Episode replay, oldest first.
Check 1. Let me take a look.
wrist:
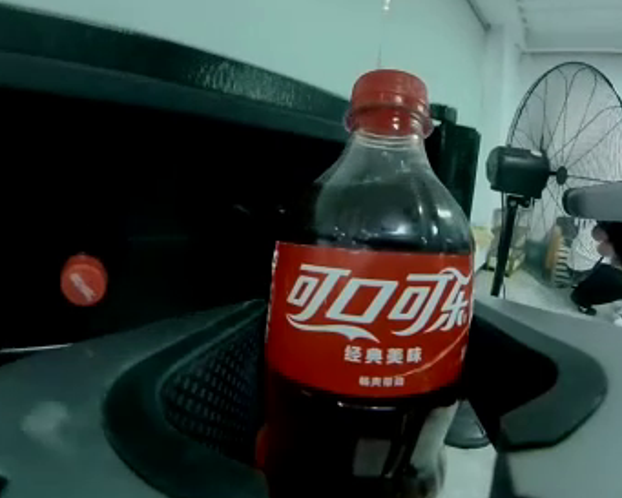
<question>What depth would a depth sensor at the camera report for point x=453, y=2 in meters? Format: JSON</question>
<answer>{"result_m": 1.26}</answer>
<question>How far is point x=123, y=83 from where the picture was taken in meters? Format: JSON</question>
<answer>{"result_m": 0.09}</answer>
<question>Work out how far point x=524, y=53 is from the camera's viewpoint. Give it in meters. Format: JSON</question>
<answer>{"result_m": 2.09}</answer>
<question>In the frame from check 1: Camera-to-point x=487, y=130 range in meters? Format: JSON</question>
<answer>{"result_m": 2.07}</answer>
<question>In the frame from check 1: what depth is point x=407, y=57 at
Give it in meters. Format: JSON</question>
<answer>{"result_m": 1.14}</answer>
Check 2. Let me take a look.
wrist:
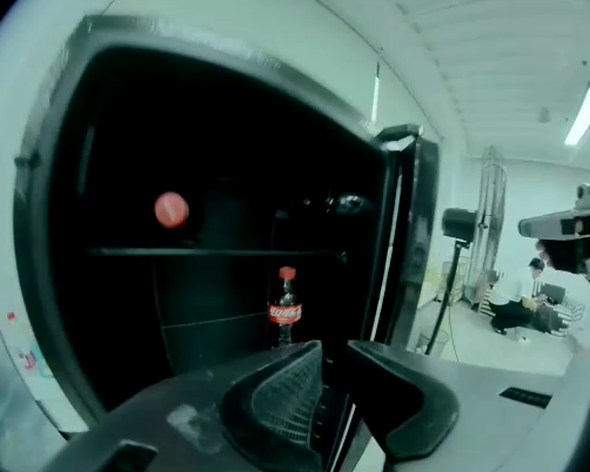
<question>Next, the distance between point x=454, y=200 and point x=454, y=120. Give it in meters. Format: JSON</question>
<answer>{"result_m": 1.17}</answer>
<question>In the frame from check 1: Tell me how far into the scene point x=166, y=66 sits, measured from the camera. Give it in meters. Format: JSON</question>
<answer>{"result_m": 0.10}</answer>
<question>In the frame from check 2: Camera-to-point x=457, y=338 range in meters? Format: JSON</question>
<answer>{"result_m": 1.16}</answer>
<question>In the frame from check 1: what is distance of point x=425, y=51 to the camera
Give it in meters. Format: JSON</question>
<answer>{"result_m": 1.23}</answer>
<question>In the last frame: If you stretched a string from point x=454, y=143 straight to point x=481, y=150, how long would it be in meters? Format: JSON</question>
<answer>{"result_m": 0.86}</answer>
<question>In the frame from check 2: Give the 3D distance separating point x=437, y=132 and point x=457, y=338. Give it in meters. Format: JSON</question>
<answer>{"result_m": 2.67}</answer>
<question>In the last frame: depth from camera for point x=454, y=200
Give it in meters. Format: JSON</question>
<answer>{"result_m": 1.99}</answer>
